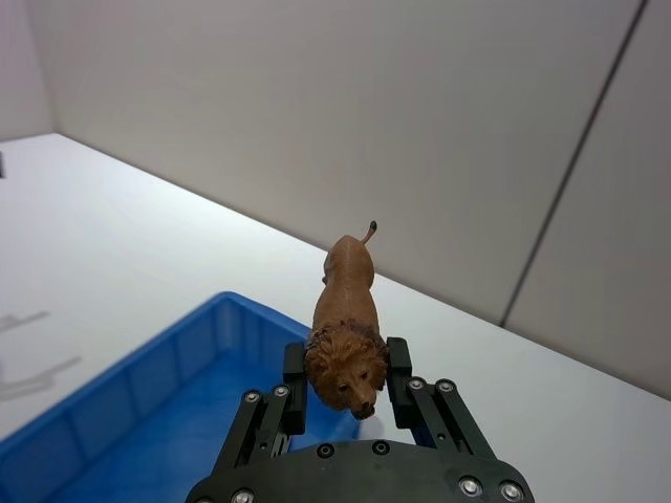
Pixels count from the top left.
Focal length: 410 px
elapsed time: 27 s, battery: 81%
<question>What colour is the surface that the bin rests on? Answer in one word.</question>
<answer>White</answer>
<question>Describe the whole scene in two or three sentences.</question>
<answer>A black gripper holds a brown toy lion between its two fingers, with the lion's head towards the camera. Behind and to the left is a blue plastic bin on a white surface. A plain pale wall with a dark vertical seam fills the background.</answer>
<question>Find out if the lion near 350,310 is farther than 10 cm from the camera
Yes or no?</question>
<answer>Yes.</answer>
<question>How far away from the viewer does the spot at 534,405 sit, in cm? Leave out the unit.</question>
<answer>41.5</answer>
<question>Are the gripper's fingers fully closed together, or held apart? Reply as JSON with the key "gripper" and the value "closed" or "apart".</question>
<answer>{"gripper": "apart"}</answer>
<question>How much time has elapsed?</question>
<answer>The elapsed time is 27 seconds.</answer>
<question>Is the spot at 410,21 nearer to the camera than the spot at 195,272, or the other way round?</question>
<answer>spot at 410,21</answer>
